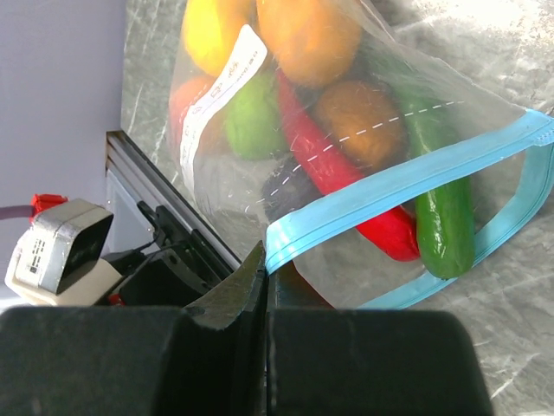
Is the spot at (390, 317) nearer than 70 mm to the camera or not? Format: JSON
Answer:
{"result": true}
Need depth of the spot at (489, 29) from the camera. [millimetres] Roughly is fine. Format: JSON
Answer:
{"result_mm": 186}
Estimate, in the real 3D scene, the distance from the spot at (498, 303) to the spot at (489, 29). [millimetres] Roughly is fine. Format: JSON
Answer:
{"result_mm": 164}
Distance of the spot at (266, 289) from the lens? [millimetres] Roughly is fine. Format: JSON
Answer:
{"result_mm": 94}
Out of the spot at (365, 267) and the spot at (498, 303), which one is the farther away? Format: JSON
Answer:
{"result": "spot at (365, 267)"}
